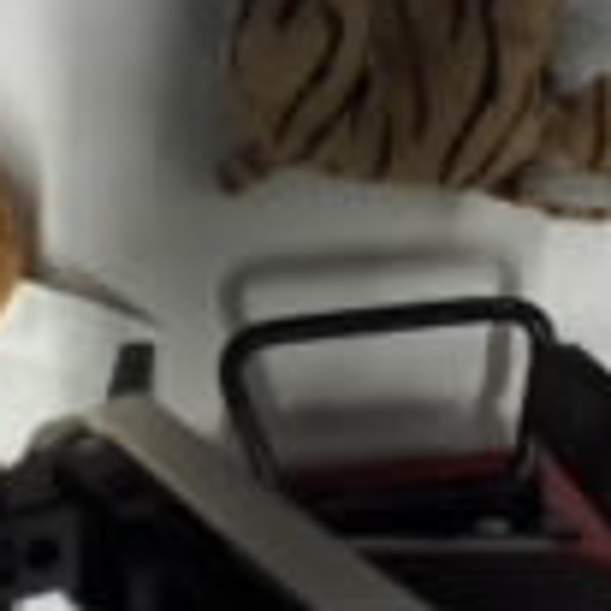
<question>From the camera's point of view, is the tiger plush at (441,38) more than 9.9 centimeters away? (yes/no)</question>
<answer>Yes.</answer>
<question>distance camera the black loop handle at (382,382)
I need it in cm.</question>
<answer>Approx. 26.6 centimeters.</answer>
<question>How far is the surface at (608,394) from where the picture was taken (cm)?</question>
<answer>Approx. 13.5 centimeters.</answer>
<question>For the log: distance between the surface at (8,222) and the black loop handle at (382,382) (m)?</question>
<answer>Approx. 0.142 meters.</answer>
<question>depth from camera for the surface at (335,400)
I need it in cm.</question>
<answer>Approx. 26.5 centimeters.</answer>
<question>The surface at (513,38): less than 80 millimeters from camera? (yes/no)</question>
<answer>No.</answer>
